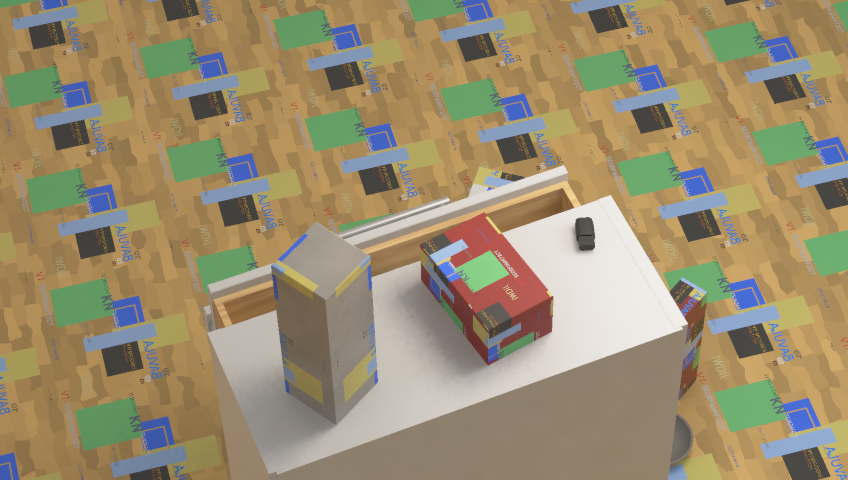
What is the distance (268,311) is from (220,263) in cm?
55.2

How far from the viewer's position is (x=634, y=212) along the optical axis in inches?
119.66

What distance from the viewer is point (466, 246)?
233.7 centimetres

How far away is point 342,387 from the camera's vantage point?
2245 millimetres

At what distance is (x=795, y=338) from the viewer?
2.909m

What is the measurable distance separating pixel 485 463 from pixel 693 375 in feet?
1.762

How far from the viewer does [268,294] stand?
2436 millimetres

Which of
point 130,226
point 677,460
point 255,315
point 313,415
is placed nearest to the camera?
point 313,415

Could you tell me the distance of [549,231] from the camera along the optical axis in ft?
7.966

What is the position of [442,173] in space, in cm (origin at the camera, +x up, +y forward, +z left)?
(9.1, 308.7, -2.5)

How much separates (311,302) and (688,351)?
2.562ft

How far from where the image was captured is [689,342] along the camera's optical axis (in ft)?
9.064

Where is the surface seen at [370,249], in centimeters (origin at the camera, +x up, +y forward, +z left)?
(-1.0, 245.6, 5.8)

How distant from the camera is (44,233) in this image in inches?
119.53

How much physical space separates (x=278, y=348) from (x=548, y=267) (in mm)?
301

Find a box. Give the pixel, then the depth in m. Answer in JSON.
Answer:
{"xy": [326, 322], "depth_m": 2.140}

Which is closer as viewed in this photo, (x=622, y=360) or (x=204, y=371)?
(x=622, y=360)

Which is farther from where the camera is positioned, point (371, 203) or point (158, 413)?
point (371, 203)
